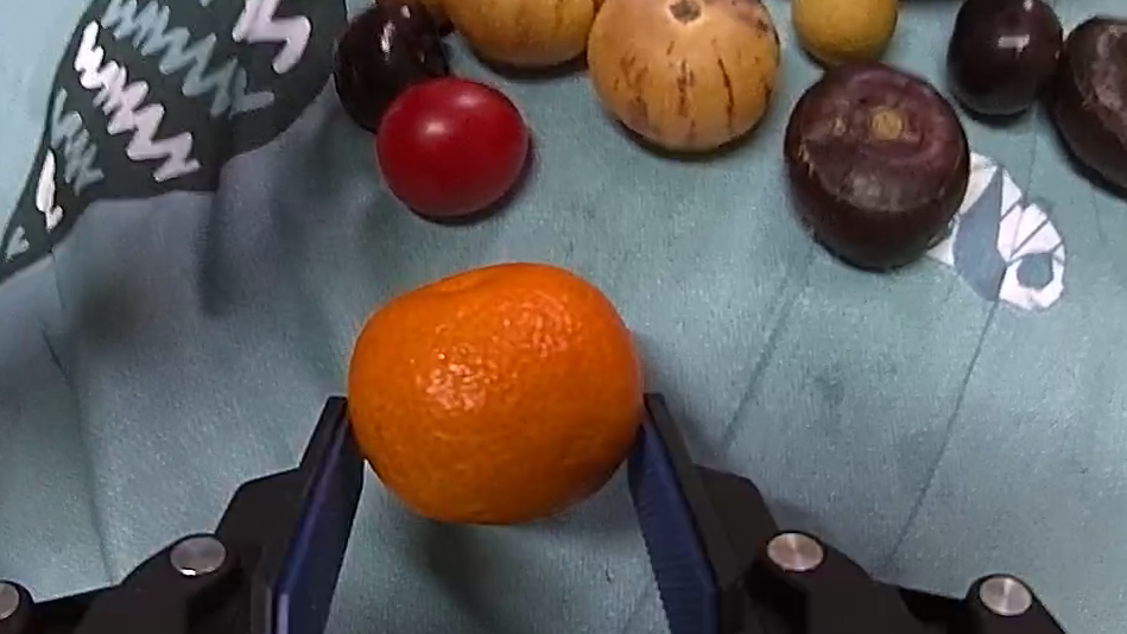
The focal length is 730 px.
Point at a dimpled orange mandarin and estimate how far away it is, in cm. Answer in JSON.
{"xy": [495, 391], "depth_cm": 9.7}
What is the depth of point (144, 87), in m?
0.22
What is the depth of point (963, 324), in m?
0.13
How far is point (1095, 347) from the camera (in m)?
0.12
